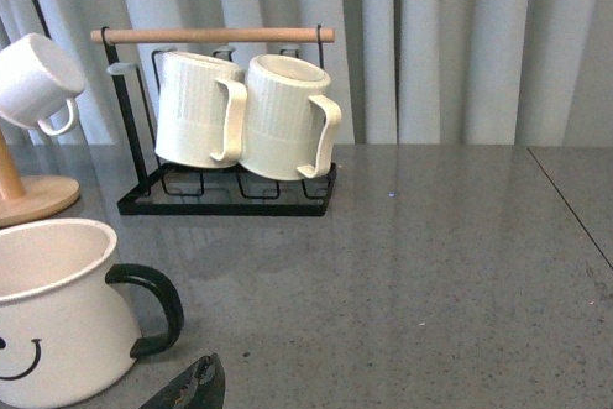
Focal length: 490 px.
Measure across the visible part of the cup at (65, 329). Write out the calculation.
Physical span ~ 11.7 cm
Edge pixels: (65, 219), (65, 405)
Apparent span = 405 - 219 = 186 px
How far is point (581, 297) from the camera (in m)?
0.385
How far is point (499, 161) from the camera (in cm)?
65.7
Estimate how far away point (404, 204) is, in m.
0.540
